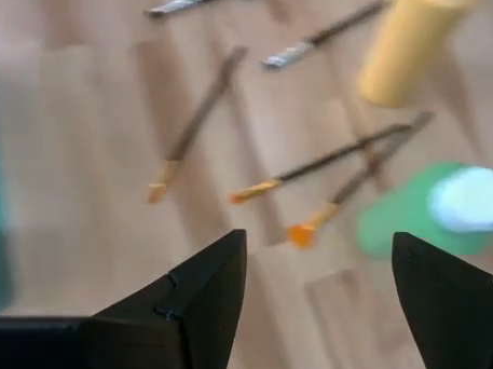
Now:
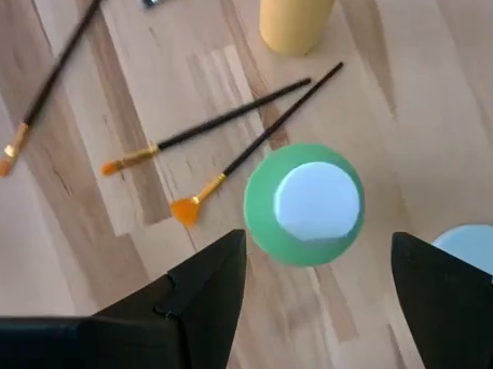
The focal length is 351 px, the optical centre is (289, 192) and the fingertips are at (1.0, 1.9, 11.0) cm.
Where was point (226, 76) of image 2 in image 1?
[332, 123]
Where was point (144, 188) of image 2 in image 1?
[265, 215]
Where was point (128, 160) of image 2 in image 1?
[253, 191]
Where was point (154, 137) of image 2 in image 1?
[275, 172]
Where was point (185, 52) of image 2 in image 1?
[298, 105]
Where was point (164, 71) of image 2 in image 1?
[282, 120]
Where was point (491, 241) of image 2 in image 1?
out of view
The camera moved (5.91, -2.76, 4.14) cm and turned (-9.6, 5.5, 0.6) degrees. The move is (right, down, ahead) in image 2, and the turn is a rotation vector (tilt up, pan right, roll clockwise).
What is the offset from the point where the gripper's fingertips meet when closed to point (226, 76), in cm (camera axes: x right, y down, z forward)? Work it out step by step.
Match in image 1: (332, 123)
Lens distortion: small
Corrected for the turn = (332, 123) rotated by (9.6, -5.5, -0.6) degrees = (298, 60)
Parallax in x = 298 - 226 = 72 px
Pixels from centre = 298 - 289 = 9 px
Depth = (focal length · move right - pixels from centre · move ahead) / parallax = (351 · 5.91 - 9 · 4.14) / 72 = (2074.41 - 37.26) / 72 = 2037.15 / 72 = 28.3 cm
Right of the camera = (x - centre x) · depth / focal length = (226 - 289) · 28.3 / 351 = -5.1 cm
Down from the camera = (y - centre y) · depth / focal length = (76 - 192) · 28.3 / 351 = -9.4 cm
Offset = (right, down, depth) - fingertips = (-5.1, -9.4, 28.3) - (1.0, 1.9, 11.0) = (-6.1, -11.3, 17.3) cm
Between the fingers? no
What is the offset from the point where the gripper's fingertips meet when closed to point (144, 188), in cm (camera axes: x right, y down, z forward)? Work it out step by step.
Match in image 1: (265, 215)
Lens distortion: small
Corrected for the turn = (265, 215) rotated by (9.6, -5.5, -0.6) degrees = (231, 156)
Parallax in x = 231 - 144 = 87 px
Pixels from centre = 231 - 289 = -58 px
Depth = (focal length · move right - pixels from centre · move ahead) / parallax = (351 · 5.91 - (-58) · 4.14) / 87 = (2074.41 - (-240.12)) / 87 = 2314.53 / 87 = 26.6 cm
Right of the camera = (x - centre x) · depth / focal length = (144 - 289) · 26.6 / 351 = -11.0 cm
Down from the camera = (y - centre y) · depth / focal length = (188 - 192) · 26.6 / 351 = -0.3 cm
Offset = (right, down, depth) - fingertips = (-11.0, -0.3, 26.6) - (1.0, 1.9, 11.0) = (-12.0, -2.2, 15.6) cm
Between the fingers? no
